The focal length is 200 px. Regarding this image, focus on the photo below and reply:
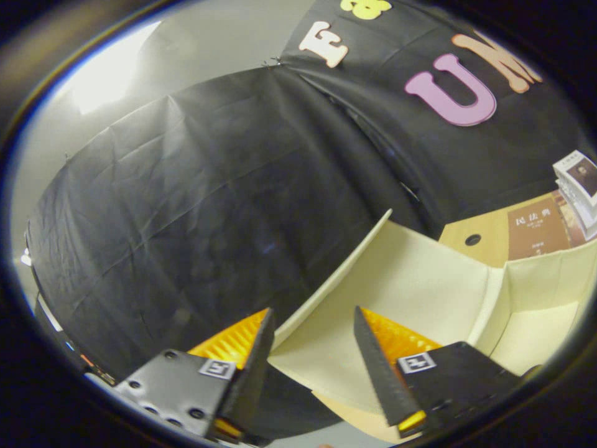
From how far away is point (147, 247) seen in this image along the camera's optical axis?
509 mm

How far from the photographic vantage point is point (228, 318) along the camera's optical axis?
52.8cm

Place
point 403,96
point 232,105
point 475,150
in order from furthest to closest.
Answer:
point 232,105
point 403,96
point 475,150

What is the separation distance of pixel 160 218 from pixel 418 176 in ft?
3.265

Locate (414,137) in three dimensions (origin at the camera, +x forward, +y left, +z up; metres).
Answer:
(0.665, -0.463, 0.416)

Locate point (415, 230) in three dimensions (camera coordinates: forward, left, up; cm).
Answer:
(76.9, -49.5, -2.8)

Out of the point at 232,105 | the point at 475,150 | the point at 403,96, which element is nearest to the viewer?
the point at 475,150

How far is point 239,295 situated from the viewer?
55.6cm

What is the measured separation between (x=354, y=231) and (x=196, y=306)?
605 millimetres

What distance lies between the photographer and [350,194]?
0.740 meters

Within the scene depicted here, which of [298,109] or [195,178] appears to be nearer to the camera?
[195,178]

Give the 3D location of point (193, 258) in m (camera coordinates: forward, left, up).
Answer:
(0.545, 0.314, -0.114)

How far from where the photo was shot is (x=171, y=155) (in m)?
0.583

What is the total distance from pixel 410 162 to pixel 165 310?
3.645 ft

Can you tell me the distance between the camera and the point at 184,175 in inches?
23.02

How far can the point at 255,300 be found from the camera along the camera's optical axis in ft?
1.858

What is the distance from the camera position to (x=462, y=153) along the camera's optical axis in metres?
0.540

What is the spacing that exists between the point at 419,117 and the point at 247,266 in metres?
0.882

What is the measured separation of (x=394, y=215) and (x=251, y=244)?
57.6cm

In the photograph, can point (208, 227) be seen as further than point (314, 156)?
No

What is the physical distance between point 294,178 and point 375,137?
0.454 meters

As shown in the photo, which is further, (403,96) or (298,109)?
(298,109)

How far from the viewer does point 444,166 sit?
63.1 cm
